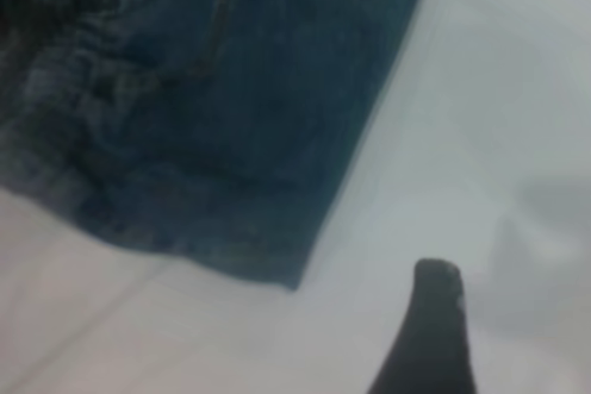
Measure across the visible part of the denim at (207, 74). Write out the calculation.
Physical size ≈ 22.1 cm
Edge pixels: (75, 18), (357, 139)
Size in pixels = √((357 − 75)² + (139 − 18)²) = 307 px
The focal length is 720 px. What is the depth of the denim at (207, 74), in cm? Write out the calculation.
Distance = focal length × physical size / size in pixels = 720 × 22.1 / 307 = 51.8 cm
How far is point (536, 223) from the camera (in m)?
0.456
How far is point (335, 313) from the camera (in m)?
0.468
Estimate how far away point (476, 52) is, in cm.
47.4
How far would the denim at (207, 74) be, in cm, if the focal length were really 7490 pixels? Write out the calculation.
Distance = focal length × physical size / size in pixels = 7490 × 22.1 / 307 = 539.2 cm
